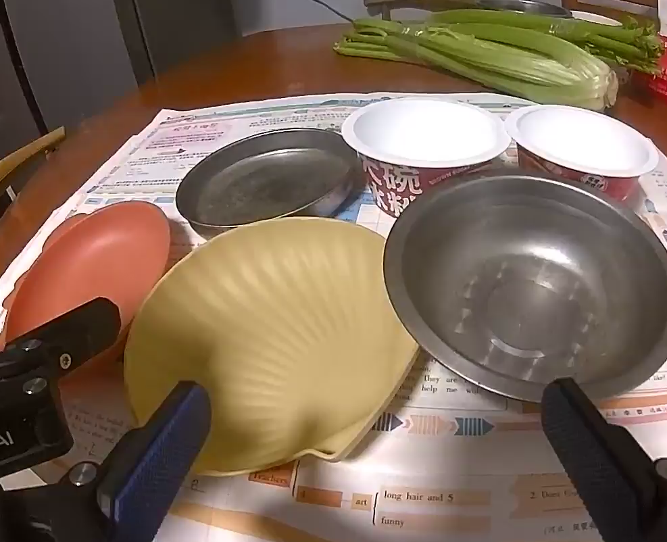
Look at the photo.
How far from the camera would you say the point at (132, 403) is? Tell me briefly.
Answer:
The distance between the lens and the point at (132, 403) is 16.6 centimetres.
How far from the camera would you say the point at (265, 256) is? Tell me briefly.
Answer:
The distance between the lens and the point at (265, 256) is 23.3 centimetres.
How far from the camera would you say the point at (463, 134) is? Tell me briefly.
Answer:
The distance between the lens and the point at (463, 134) is 27.1 centimetres.
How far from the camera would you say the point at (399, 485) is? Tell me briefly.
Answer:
The distance between the lens and the point at (399, 485) is 15.2 centimetres.
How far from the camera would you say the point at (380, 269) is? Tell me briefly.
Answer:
The distance between the lens and the point at (380, 269) is 21.1 centimetres.
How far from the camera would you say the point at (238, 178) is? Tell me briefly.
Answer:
The distance between the lens and the point at (238, 178) is 33.5 centimetres.
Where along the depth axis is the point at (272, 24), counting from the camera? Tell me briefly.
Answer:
From where the picture was taken, the point at (272, 24) is about 136.3 centimetres away.
